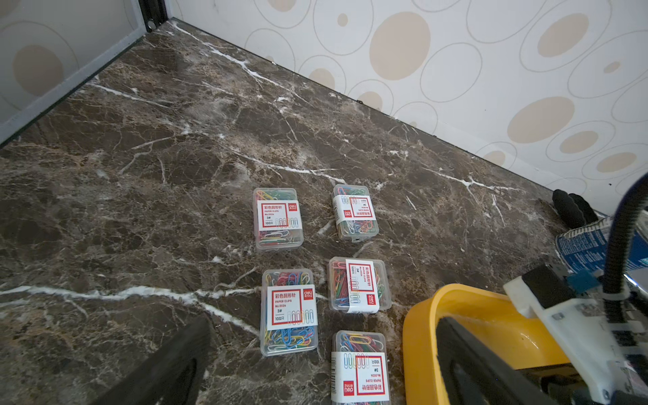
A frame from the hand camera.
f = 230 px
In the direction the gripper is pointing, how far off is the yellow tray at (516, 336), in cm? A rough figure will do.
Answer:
14cm.
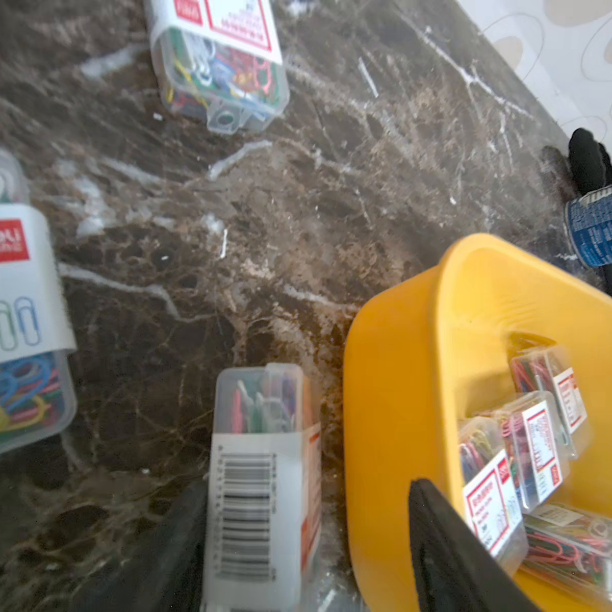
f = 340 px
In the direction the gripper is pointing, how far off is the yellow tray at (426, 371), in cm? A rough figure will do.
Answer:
3cm.
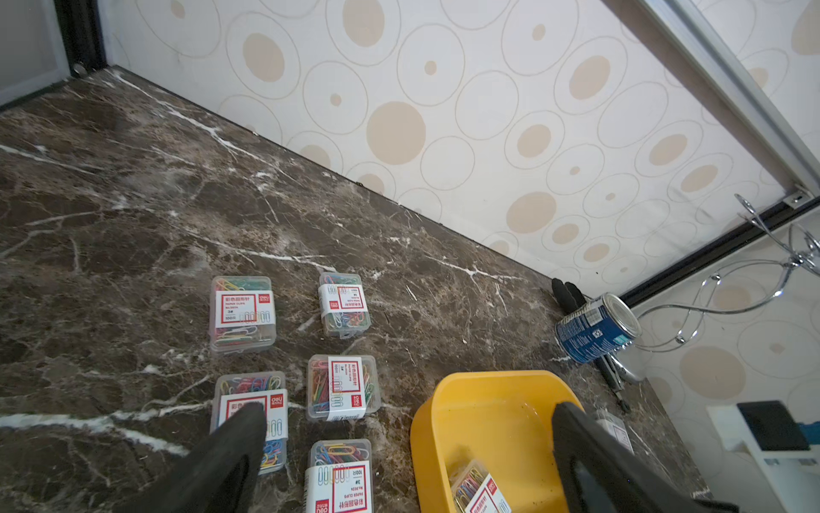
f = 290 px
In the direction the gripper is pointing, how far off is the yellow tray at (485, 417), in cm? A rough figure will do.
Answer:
17cm.
